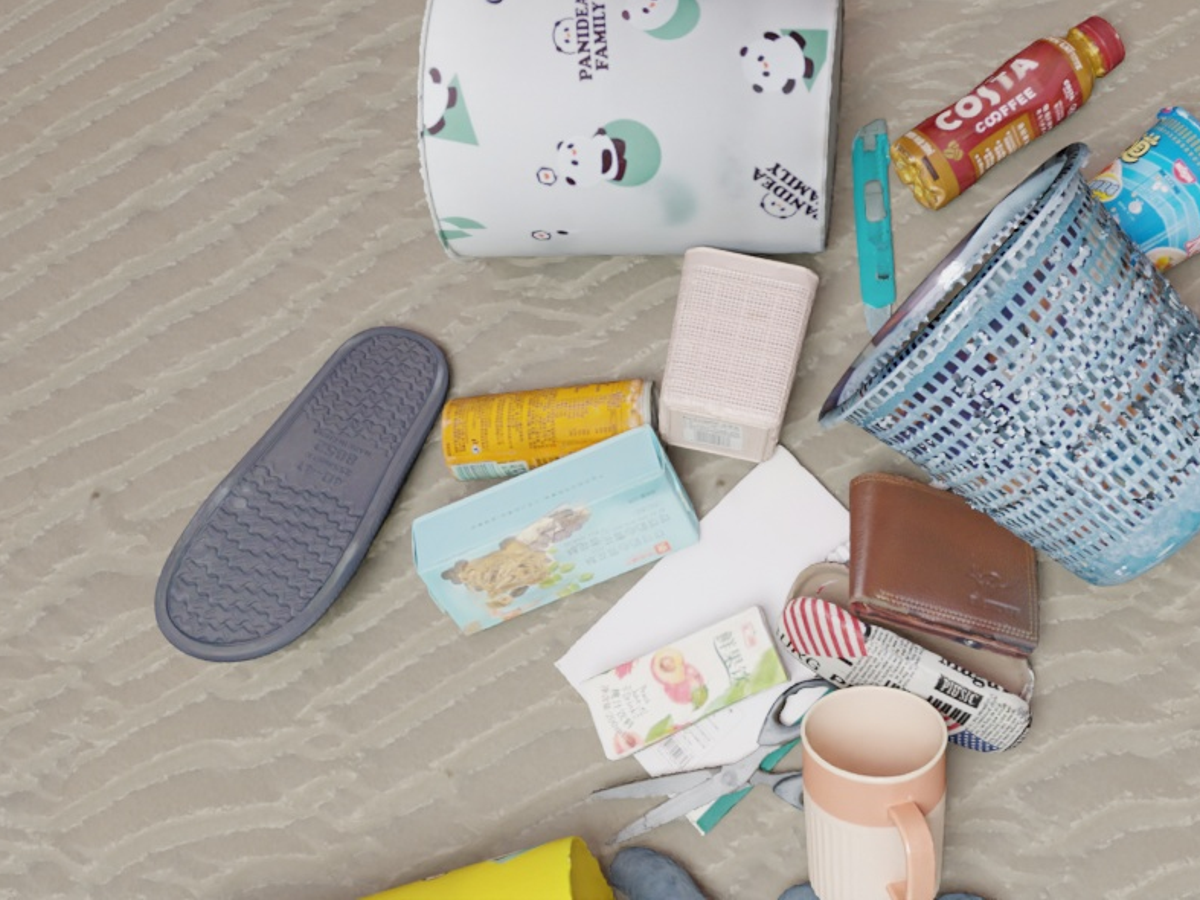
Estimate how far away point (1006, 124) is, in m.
0.951
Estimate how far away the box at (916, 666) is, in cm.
84.2
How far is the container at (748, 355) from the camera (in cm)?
92.0
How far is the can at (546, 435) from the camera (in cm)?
95.3
